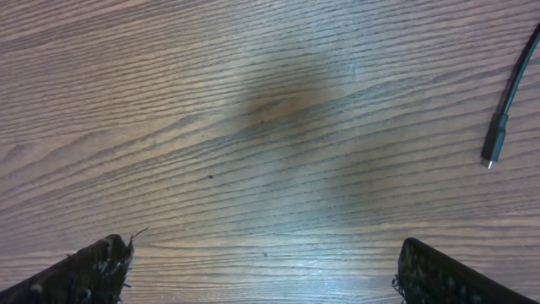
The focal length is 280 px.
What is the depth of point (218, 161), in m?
0.243
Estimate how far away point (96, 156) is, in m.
0.259
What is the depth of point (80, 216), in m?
0.280
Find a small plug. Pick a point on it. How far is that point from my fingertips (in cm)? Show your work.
Where the fingertips would meet: pixel (267, 251), depth ≈ 9.5 cm
Small plug: pixel (492, 148), depth ≈ 20.4 cm
Forward = object depth − fingertip depth = 20.4 − 9.5 = 10.9 cm
Right of the fingertips ≈ 16.9 cm
Down from the fingertips ≈ -3.7 cm
Total distance = √(forward² + right² + down²) = √(10.9² + 16.9² + (-3.7)²) = 20.4 cm
